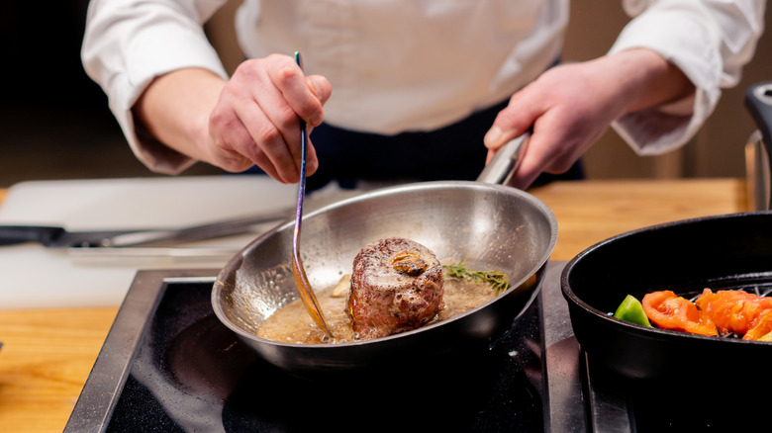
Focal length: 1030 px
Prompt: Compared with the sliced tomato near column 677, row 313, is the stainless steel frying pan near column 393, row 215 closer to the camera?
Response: No.

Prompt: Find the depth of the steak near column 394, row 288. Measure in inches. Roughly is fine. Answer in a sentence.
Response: The steak near column 394, row 288 has a depth from the camera of 28 in.

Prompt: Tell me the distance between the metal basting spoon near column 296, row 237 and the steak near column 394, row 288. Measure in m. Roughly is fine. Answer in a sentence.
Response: Taking depth into account, the metal basting spoon near column 296, row 237 and the steak near column 394, row 288 are 0.10 m apart.

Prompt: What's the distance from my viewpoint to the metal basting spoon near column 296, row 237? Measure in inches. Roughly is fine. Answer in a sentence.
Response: The z-distance from the camera to the metal basting spoon near column 296, row 237 is 30 in.

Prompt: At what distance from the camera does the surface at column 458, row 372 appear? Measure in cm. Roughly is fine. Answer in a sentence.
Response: The distance between the lens and the surface at column 458, row 372 is 72 cm.

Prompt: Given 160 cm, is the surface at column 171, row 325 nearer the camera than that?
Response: Yes.

